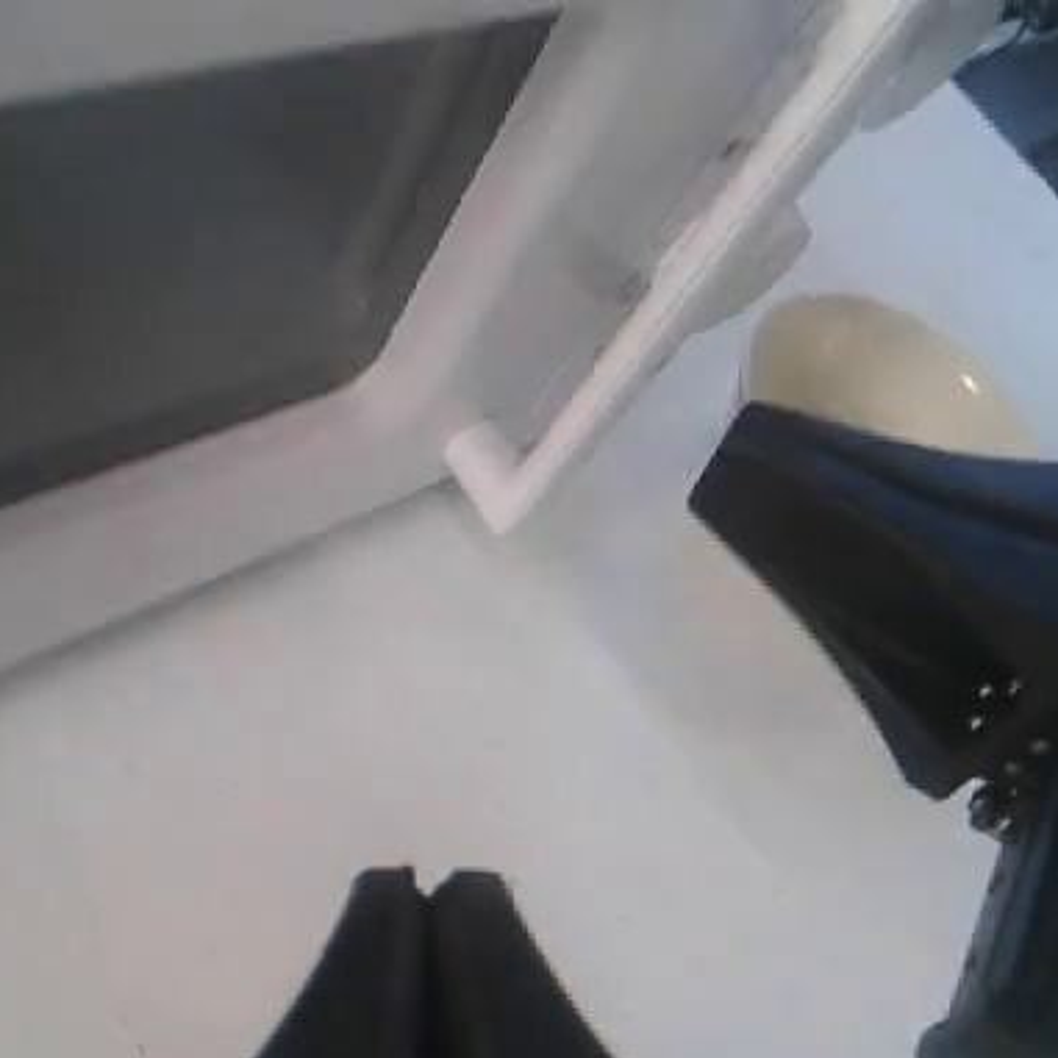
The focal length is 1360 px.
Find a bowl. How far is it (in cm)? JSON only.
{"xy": [845, 359], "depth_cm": 51.7}
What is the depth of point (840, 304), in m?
0.512
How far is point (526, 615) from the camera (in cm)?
46.0
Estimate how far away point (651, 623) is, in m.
0.478
